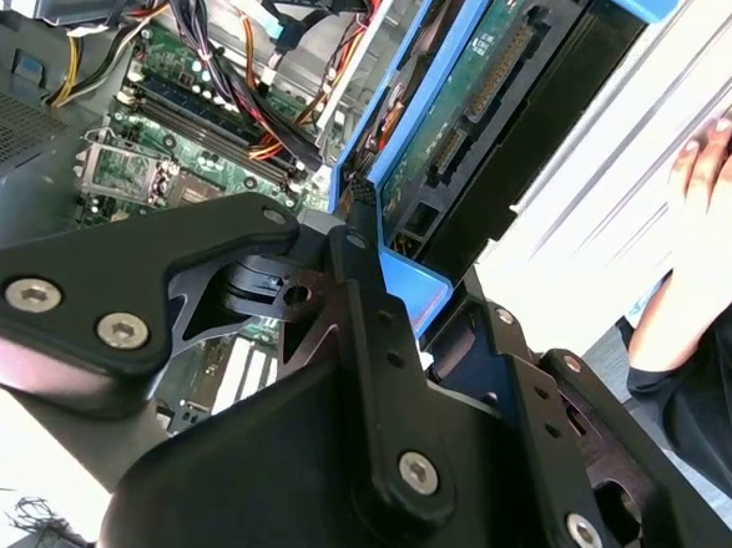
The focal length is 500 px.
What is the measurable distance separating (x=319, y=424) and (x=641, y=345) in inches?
26.14

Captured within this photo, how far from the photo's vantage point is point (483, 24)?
12.2 centimetres

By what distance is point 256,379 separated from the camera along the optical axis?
499mm

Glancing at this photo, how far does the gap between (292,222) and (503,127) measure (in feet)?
0.18

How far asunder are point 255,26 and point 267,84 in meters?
0.07

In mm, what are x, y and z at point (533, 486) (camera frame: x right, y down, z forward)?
(24, 31, 71)

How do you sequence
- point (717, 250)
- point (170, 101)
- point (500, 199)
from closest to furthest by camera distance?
1. point (500, 199)
2. point (170, 101)
3. point (717, 250)

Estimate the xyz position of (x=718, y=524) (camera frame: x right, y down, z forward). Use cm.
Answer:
(6.0, 4.3, 8.4)

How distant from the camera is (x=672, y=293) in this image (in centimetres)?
52.7

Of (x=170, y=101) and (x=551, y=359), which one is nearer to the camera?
(x=551, y=359)

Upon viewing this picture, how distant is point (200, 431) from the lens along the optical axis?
0.06 meters

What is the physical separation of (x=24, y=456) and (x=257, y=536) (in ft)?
0.11

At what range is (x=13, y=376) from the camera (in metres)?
0.06

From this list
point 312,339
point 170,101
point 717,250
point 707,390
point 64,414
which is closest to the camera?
point 64,414

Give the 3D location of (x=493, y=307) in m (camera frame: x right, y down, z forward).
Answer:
(0.033, 0.009, 0.130)

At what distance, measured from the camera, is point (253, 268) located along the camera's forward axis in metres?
0.11

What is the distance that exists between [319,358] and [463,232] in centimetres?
5.7

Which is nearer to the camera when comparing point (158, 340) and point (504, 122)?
point (158, 340)

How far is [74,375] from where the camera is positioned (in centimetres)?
6.1

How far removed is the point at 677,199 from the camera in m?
0.45

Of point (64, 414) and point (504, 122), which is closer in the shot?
point (64, 414)

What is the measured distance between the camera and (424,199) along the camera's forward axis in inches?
5.11

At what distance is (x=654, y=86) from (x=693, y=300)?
0.793ft
